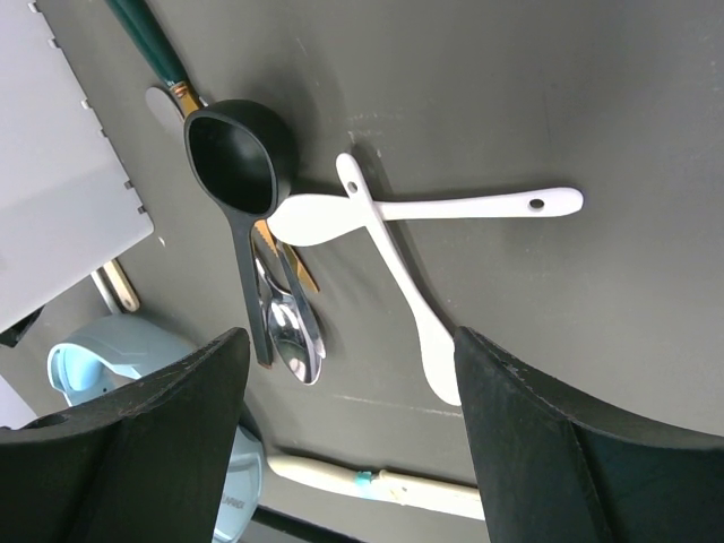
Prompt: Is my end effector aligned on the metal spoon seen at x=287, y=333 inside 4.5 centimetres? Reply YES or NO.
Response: NO

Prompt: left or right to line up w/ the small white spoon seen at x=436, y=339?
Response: right

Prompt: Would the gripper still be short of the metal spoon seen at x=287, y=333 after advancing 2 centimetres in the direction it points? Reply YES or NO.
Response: YES

